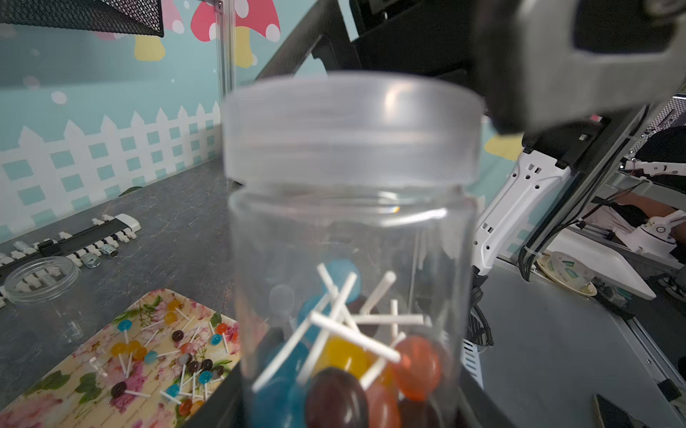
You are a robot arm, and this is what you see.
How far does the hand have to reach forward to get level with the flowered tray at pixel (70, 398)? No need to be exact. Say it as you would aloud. nine centimetres
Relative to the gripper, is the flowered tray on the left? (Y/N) Y
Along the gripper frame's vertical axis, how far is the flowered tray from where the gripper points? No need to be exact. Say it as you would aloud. down by twenty-three centimetres
